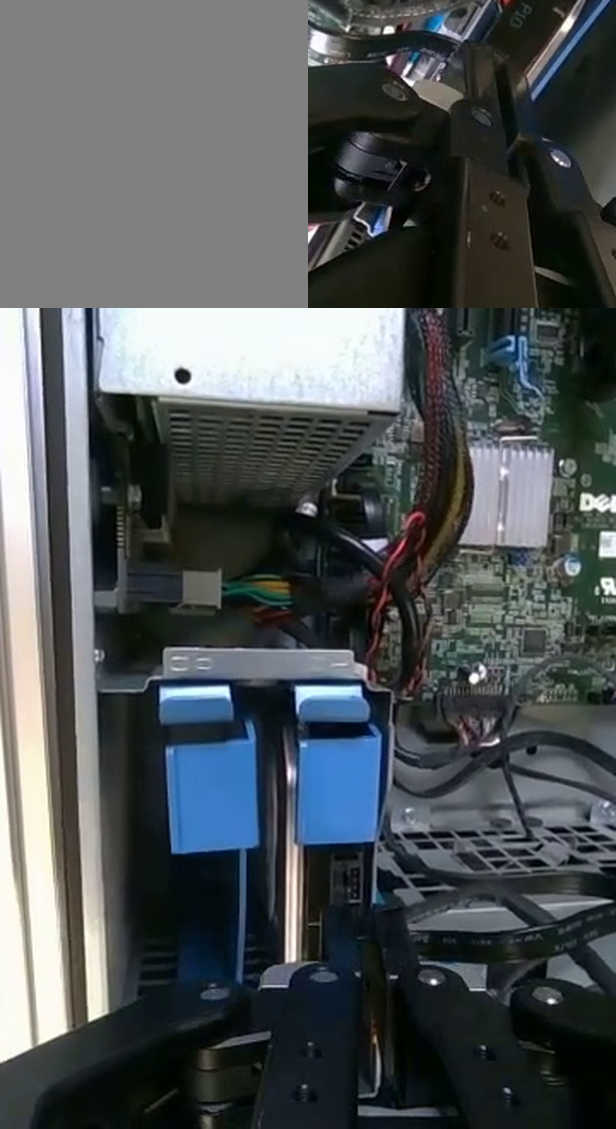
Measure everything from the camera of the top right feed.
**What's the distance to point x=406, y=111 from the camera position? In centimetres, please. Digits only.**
11.3

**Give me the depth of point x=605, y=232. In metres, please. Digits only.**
0.103

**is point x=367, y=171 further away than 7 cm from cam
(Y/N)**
Y

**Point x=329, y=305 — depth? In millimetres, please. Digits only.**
75

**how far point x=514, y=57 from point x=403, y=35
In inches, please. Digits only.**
1.3

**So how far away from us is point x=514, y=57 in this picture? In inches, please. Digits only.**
6.5

